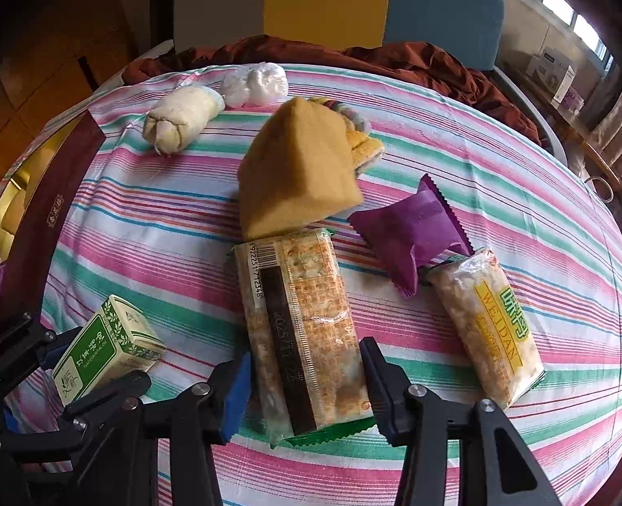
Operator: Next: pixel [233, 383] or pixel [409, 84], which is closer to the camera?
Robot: Pixel [233, 383]
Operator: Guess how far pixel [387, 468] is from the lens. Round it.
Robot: 9 cm
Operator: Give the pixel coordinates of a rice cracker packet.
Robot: [488, 325]
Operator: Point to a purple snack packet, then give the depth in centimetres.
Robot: [415, 232], 12 cm
